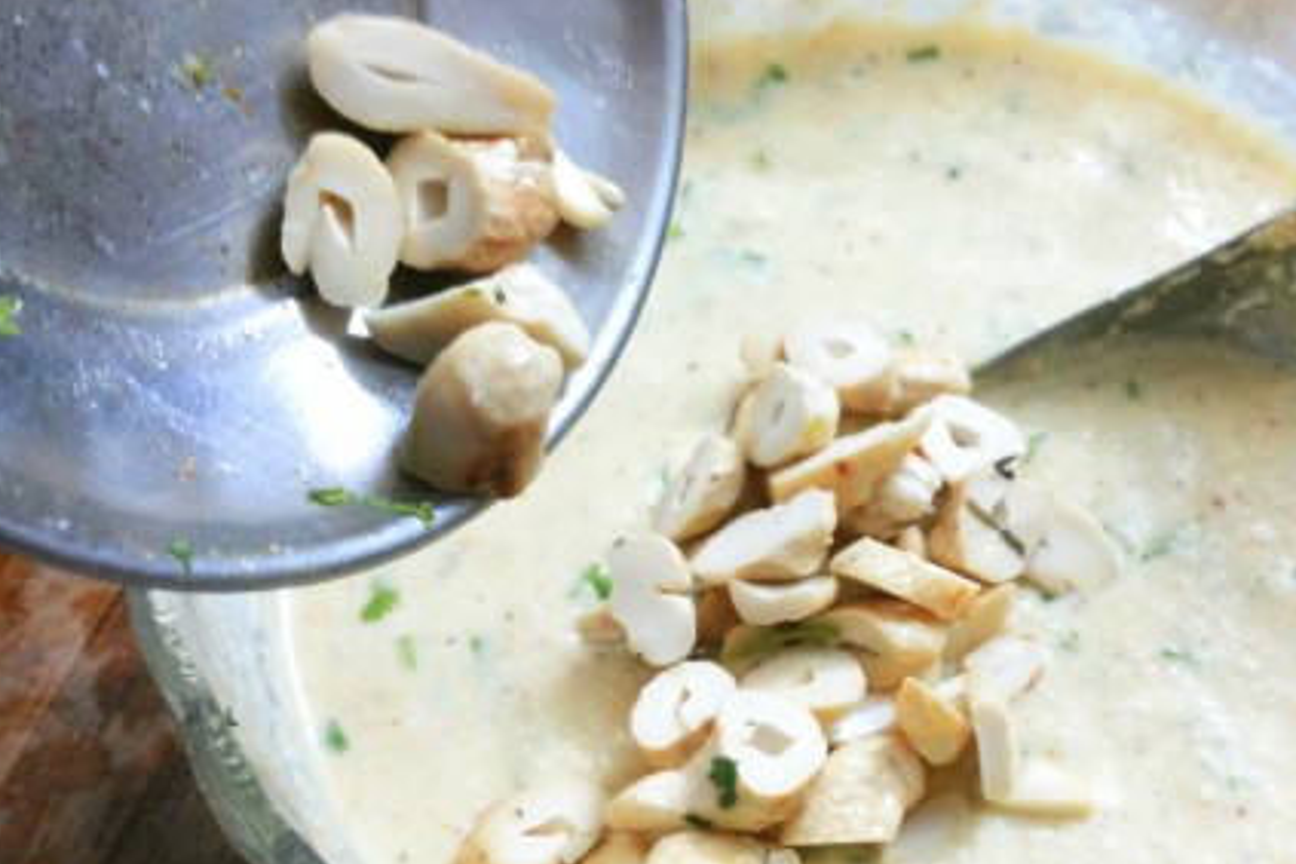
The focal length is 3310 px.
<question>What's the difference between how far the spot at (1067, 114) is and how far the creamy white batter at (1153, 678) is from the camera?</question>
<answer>8.1 cm.</answer>
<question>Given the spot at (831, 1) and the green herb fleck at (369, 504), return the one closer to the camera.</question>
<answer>The green herb fleck at (369, 504).</answer>
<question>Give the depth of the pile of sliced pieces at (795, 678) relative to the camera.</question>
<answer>44.8 cm.</answer>
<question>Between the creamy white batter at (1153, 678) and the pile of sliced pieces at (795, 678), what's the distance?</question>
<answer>5.6 cm.</answer>
